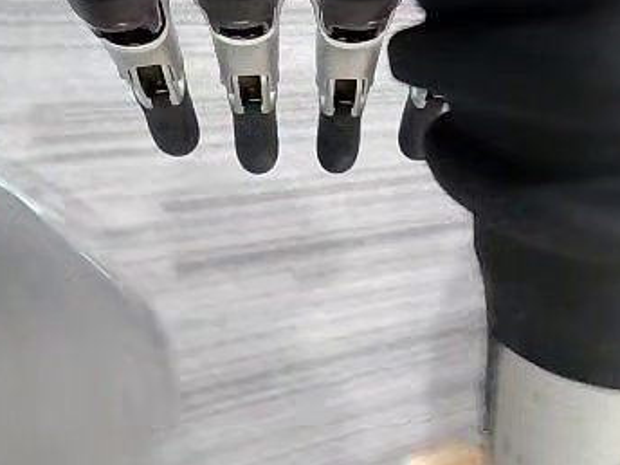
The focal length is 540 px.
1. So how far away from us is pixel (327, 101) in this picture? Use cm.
18.7 centimeters
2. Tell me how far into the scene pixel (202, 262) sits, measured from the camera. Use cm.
61.6 centimeters
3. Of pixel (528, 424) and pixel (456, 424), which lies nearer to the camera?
pixel (528, 424)
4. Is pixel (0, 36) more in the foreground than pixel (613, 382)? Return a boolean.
false
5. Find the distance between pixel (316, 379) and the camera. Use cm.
62.6 centimeters
